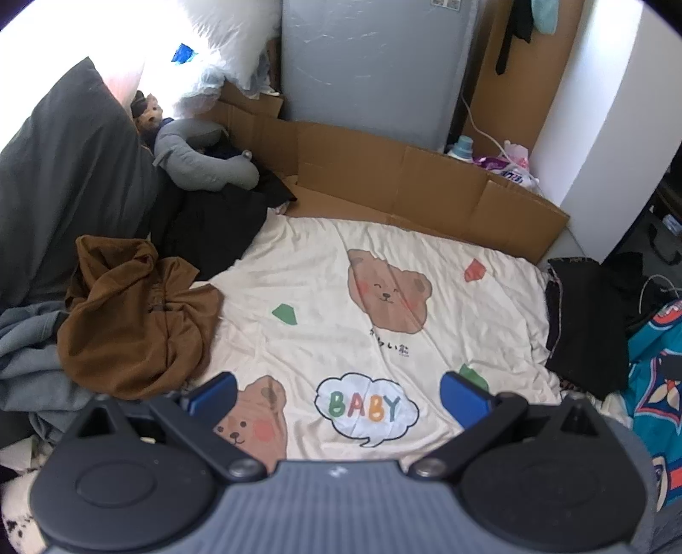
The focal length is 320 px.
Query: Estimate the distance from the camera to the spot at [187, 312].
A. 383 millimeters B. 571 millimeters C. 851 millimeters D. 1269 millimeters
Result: B. 571 millimeters
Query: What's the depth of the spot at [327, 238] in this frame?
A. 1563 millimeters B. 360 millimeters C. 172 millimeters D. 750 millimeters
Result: D. 750 millimeters
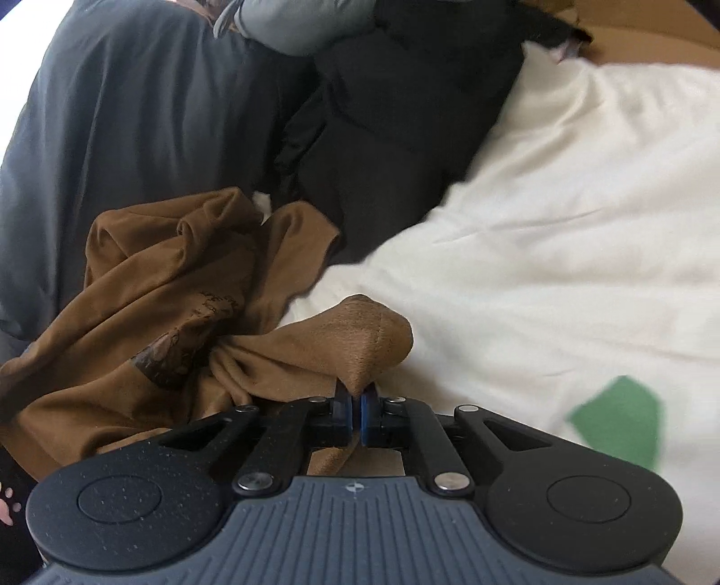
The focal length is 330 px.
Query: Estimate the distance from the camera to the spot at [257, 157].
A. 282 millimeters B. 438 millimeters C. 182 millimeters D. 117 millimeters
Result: A. 282 millimeters
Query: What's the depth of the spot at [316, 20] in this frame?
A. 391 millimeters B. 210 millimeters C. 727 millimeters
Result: B. 210 millimeters
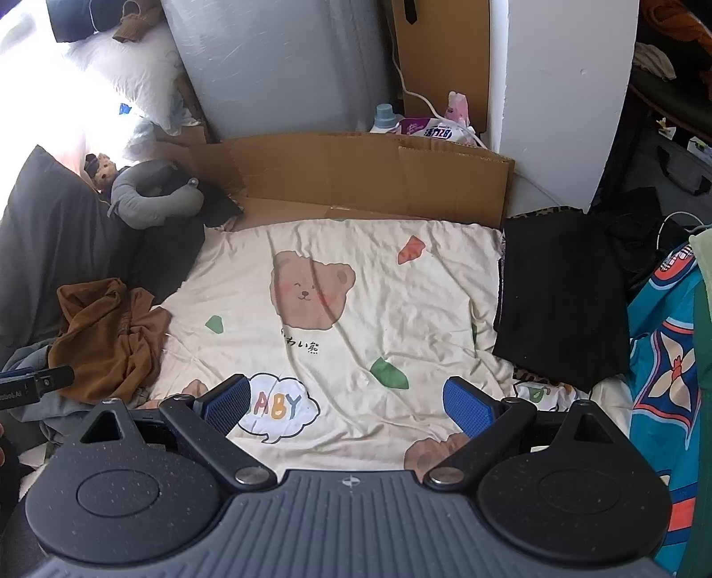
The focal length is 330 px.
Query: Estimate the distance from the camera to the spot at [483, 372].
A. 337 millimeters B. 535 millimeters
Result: B. 535 millimeters
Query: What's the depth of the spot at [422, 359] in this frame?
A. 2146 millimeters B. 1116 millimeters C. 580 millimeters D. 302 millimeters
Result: C. 580 millimeters
